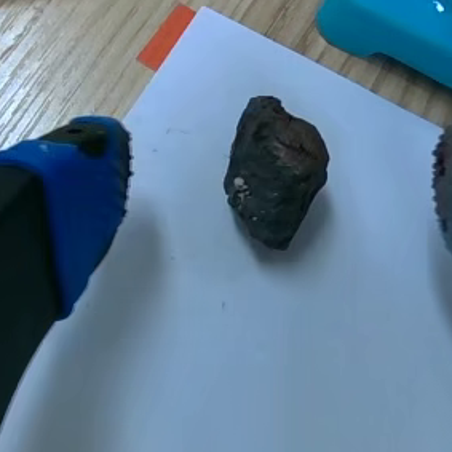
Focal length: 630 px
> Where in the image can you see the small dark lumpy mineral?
x=273, y=170
